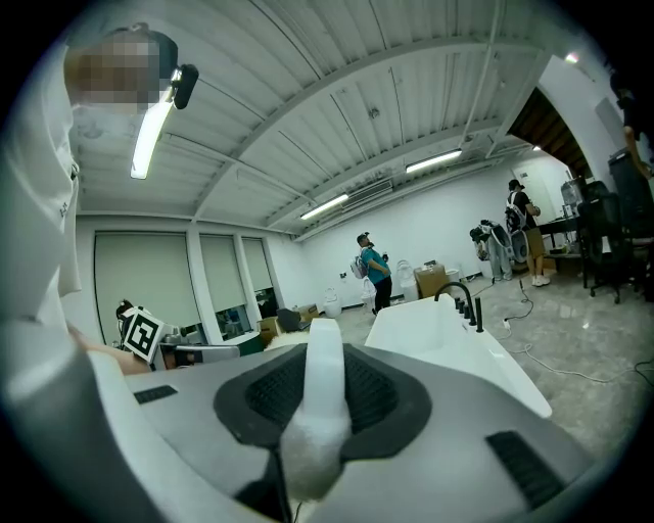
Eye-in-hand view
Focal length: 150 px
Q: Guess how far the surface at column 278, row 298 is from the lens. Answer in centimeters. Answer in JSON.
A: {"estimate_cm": 344.4}
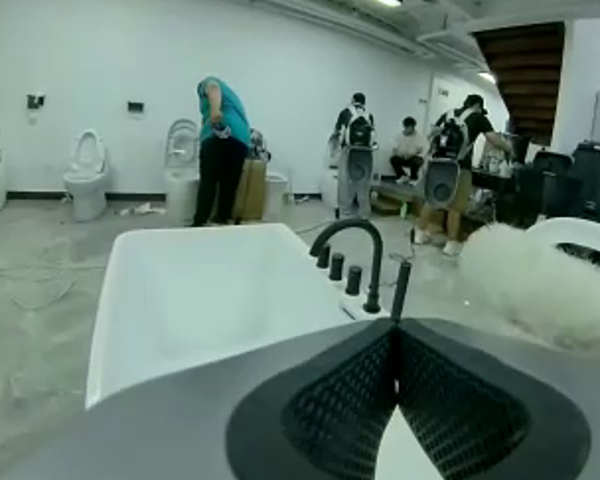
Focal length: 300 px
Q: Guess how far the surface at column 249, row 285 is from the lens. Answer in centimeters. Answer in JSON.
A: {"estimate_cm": 137.0}
